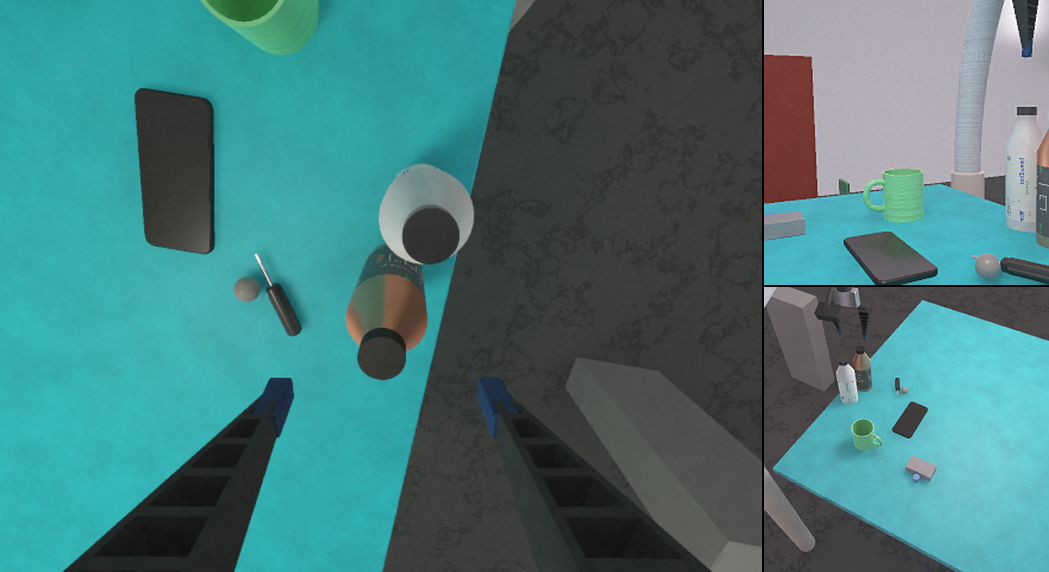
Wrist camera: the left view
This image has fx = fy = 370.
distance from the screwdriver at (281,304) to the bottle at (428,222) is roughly 0.254 meters
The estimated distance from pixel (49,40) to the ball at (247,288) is 0.291 meters.
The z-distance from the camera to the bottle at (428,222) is 0.190 meters.
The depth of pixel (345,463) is 0.493 meters.
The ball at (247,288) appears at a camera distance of 0.389 meters.
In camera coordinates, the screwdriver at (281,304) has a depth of 0.401 meters.
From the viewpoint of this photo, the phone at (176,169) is 0.369 meters away.
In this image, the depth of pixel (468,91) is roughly 0.335 meters.
